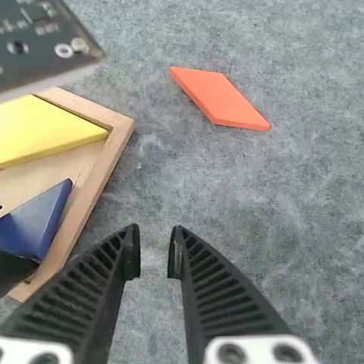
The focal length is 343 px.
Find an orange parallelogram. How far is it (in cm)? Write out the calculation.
Pixel: (218, 96)
Opposite edges: (203, 113), (233, 84)
Apparent size = sqrt((233 - 203)^2 + (113 - 84)^2) = 42 px
Physical size ≈ 2.8 cm
Distance from the camera = focal length * physical size / apparent size = 343 * 2.8 / 42 = 22.9 cm
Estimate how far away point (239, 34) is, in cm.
24.8
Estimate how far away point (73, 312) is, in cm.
8.8
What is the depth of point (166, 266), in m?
0.196
